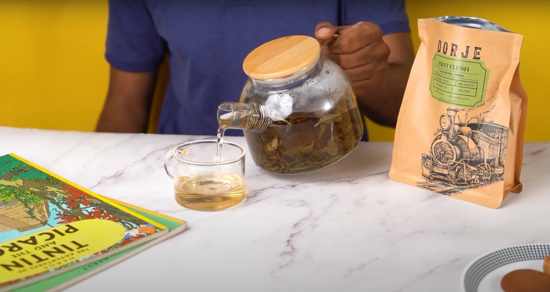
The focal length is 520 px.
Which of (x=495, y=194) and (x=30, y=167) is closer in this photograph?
(x=495, y=194)

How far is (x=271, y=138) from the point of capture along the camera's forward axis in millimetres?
716

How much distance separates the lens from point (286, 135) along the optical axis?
2.31 ft

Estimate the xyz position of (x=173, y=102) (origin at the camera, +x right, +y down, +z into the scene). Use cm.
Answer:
(-26, -11, 132)

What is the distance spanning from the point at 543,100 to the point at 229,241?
86 centimetres

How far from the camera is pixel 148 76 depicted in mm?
1316

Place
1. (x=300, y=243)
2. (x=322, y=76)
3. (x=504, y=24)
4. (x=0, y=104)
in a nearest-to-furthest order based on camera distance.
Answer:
(x=300, y=243) < (x=322, y=76) < (x=504, y=24) < (x=0, y=104)

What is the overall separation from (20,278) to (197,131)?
82cm

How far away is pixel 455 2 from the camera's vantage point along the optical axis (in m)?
1.12

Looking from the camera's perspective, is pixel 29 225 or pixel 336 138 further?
pixel 336 138

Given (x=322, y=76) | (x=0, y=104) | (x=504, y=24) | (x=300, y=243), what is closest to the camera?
(x=300, y=243)

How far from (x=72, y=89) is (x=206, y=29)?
388 mm

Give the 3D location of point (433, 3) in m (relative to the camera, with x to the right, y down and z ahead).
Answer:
(0.35, -0.31, 1.14)

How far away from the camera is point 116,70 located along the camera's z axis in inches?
50.7

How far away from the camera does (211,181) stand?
696 mm

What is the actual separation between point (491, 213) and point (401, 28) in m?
0.58

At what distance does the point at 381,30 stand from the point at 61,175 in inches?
23.6

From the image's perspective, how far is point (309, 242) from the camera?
23.9 inches

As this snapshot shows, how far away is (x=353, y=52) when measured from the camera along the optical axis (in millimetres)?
869

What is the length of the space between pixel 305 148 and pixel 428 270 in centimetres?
24

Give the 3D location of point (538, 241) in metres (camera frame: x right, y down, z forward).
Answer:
(0.31, 0.11, 0.61)

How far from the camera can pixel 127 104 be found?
4.28ft

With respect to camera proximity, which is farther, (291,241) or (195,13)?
(195,13)
